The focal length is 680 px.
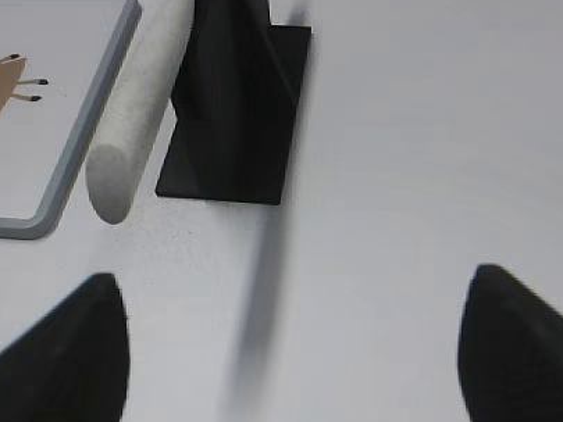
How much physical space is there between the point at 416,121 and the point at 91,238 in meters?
0.21

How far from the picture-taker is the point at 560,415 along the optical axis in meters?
0.08

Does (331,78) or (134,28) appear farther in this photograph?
(134,28)

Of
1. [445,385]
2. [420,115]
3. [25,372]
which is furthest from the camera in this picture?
[420,115]

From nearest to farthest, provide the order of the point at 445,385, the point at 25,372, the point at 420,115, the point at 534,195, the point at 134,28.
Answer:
the point at 25,372 < the point at 445,385 < the point at 534,195 < the point at 420,115 < the point at 134,28

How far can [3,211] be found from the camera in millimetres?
417

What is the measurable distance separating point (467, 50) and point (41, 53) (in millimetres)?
301

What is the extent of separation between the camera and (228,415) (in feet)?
1.12

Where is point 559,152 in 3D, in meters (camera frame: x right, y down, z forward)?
(0.168, -0.036, 0.409)

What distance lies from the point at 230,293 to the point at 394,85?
0.18 meters

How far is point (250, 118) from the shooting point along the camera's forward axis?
1.425ft

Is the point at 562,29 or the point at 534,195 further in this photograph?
the point at 562,29

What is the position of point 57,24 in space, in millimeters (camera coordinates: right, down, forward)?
(-165, -138, 506)

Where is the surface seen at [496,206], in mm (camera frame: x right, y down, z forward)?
(125, -3, 392)

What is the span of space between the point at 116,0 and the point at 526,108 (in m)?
0.31

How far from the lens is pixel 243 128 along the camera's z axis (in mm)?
421

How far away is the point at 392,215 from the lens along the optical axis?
1.298ft

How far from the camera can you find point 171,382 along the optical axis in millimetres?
354

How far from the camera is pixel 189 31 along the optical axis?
31.0cm

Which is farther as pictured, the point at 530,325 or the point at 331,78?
the point at 331,78

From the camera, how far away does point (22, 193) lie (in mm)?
422

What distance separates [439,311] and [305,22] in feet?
0.79

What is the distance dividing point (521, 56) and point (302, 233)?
20.0 cm
